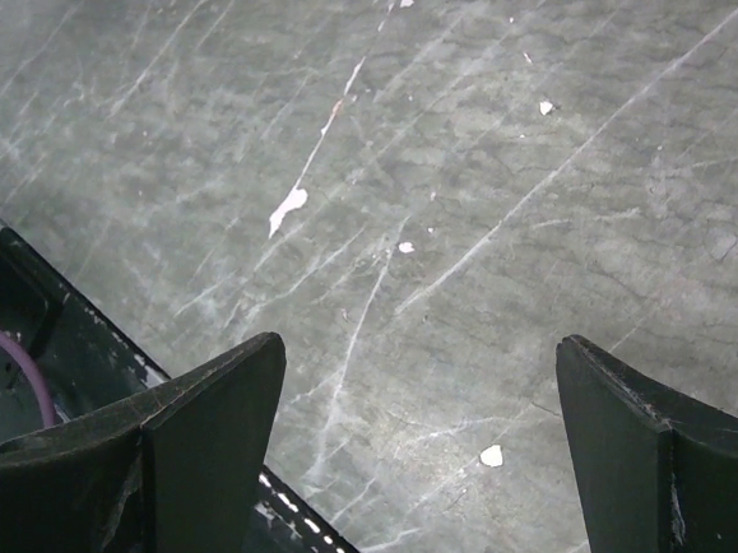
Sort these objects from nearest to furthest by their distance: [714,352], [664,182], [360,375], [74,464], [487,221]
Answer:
1. [74,464]
2. [714,352]
3. [664,182]
4. [487,221]
5. [360,375]

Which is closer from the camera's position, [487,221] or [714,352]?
[714,352]

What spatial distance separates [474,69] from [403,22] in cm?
5.8

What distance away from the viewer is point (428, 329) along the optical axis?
10.20 inches

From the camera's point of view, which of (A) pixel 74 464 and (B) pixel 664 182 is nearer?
(A) pixel 74 464

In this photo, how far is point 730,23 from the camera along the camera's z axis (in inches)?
8.37

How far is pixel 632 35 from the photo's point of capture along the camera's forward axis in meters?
0.23

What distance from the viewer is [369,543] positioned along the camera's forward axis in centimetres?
25.4

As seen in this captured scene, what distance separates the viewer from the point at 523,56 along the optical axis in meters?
0.26

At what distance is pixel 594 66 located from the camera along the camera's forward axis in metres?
0.24

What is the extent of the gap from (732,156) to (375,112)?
0.581ft

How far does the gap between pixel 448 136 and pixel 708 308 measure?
145mm

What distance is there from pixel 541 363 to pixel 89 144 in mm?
376

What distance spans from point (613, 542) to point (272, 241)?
0.844 ft

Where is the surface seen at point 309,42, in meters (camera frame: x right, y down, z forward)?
(-0.035, -0.141, 0.341)

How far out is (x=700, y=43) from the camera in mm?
218

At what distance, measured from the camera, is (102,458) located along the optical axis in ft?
0.25

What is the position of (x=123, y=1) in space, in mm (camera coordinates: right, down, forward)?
(-191, -215, 457)

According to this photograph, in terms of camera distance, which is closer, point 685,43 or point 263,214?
point 685,43

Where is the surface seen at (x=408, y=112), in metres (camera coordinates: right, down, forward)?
(0.021, -0.086, 0.291)

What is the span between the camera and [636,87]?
229mm

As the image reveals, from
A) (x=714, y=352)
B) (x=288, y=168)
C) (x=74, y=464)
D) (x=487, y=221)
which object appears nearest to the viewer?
(x=74, y=464)

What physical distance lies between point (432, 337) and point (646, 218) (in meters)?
0.11
